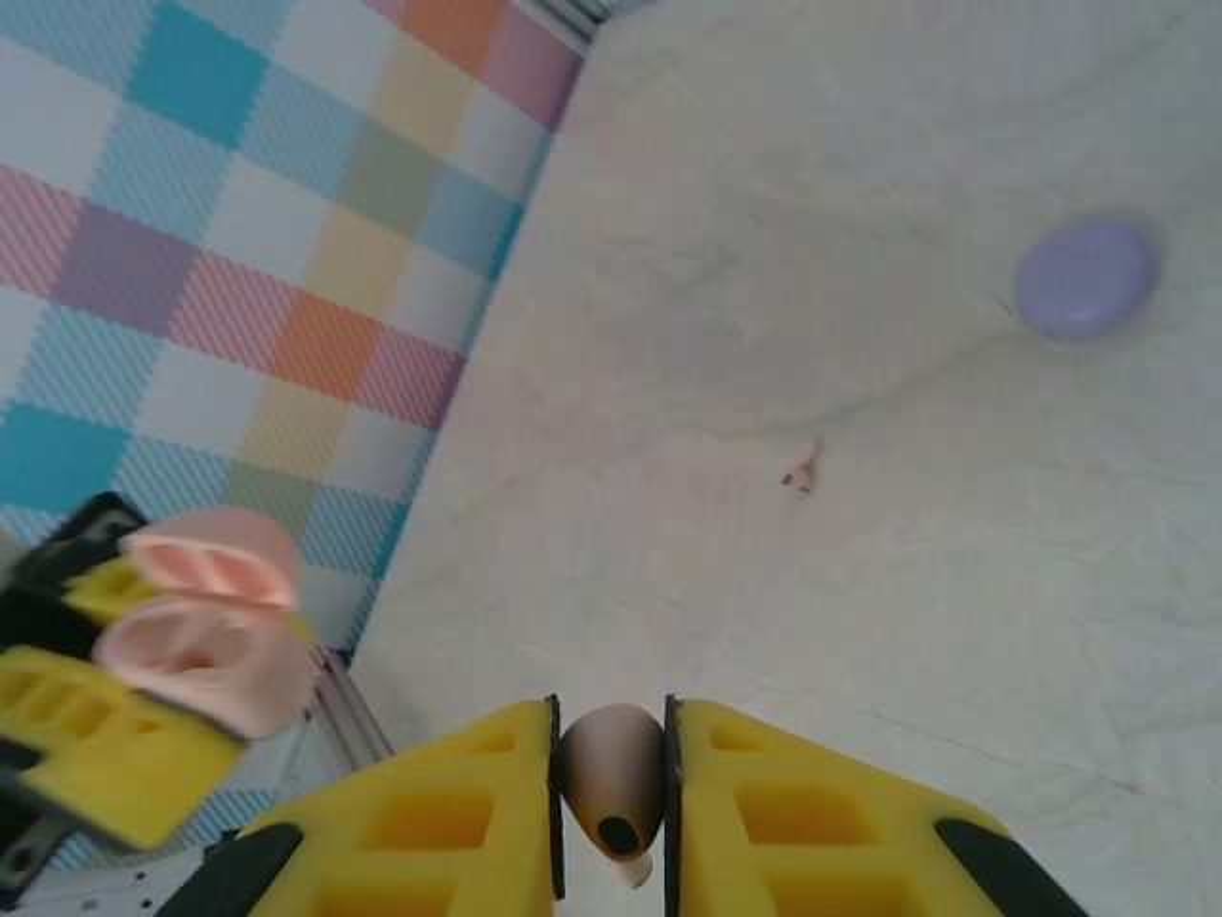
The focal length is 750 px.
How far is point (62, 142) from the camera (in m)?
0.584
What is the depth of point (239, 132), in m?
0.650
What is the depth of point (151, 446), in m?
0.670
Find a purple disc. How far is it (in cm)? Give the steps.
Location: (1093, 272)
Opposite edges: (1086, 220), (1086, 335)
Apparent size = 335 - 220 = 115 px
Physical size ≈ 4.9 cm
Distance from the camera = focal length * physical size / apparent size = 750 * 4.9 / 115 = 32.0 cm
